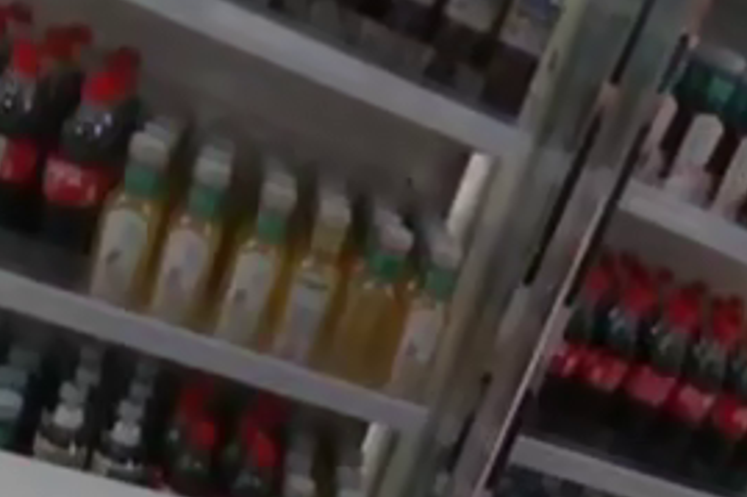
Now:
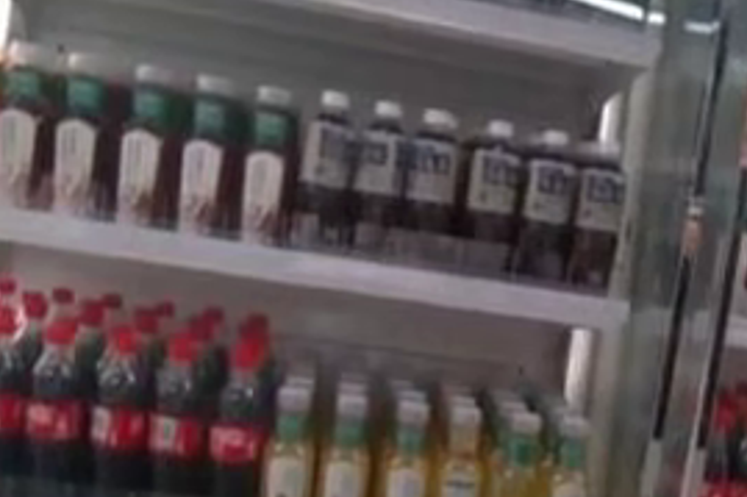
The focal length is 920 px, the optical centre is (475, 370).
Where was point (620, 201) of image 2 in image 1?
[551, 25]
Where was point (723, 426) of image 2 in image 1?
[596, 290]
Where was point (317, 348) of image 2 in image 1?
[190, 101]
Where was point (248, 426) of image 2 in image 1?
[90, 167]
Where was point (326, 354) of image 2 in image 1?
[198, 110]
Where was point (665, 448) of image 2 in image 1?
[532, 297]
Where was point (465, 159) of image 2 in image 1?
out of view
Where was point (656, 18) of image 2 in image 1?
out of view
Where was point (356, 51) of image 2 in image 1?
out of view
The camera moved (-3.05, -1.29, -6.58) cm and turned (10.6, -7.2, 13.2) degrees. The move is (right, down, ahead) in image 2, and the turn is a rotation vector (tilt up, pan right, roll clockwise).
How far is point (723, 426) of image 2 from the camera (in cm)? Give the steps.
In image 1: (596, 290)
Lens distortion: small
Without the rotation = (596, 290) rotated by (-10.6, 7.2, -13.2) degrees = (713, 420)
Shift in x = 713 - 723 = -10 px
Pixels from centre = 713 - 475 = 238 px
Depth = (focal length * move right - pixels from centre * move ahead) / shift = (920 * (-3.05) - 238 * (-6.58)) / (-10) = (-2806 - (-1566.04)) / (-10) = -1239.96 / (-10) = 124.0 cm
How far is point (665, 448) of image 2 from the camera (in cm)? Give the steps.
In image 1: (532, 297)
Lens distortion: small
Without the rotation = (532, 297) rotated by (-10.6, 7.2, -13.2) degrees = (650, 442)
Shift in x = 650 - 665 = -15 px
Pixels from centre = 650 - 475 = 175 px
Depth = (focal length * move right - pixels from centre * move ahead) / shift = (920 * (-3.05) - 175 * (-6.58)) / (-15) = (-2806 - (-1151.5)) / (-15) = -1654.5 / (-15) = 110.3 cm
